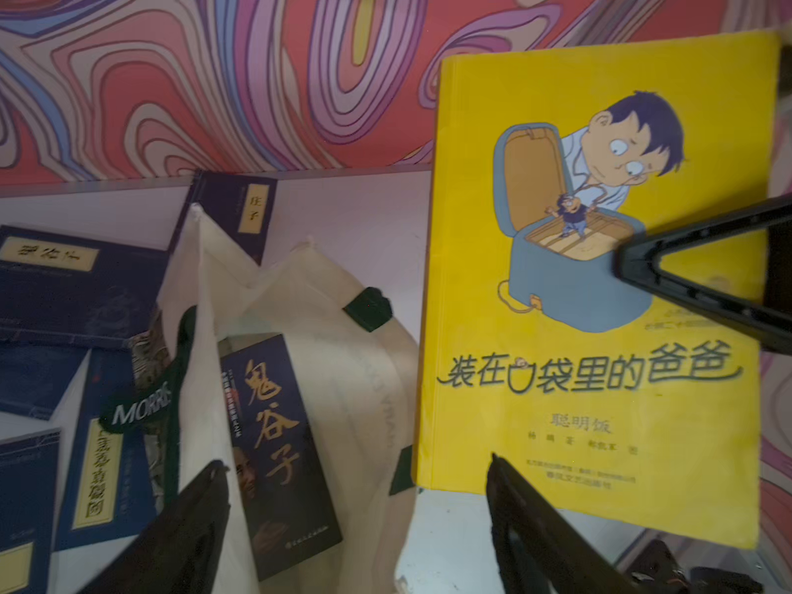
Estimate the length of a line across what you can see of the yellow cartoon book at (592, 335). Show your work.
Physical size: about 21.3 cm
Edge pixels: (585, 512), (605, 46)
Size in pixels = sqrt((605 - 585)^2 + (512 - 46)^2) = 466 px
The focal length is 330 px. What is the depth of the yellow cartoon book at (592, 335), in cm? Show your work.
Distance from the camera = focal length * physical size / size in pixels = 330 * 21.3 / 466 = 15.1 cm
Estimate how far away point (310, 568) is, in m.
0.320
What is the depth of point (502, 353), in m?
0.167
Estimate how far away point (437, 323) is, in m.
0.172
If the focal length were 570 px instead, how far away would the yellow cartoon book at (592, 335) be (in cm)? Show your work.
Distance from the camera = focal length * physical size / size in pixels = 570 * 21.3 / 466 = 26.1 cm
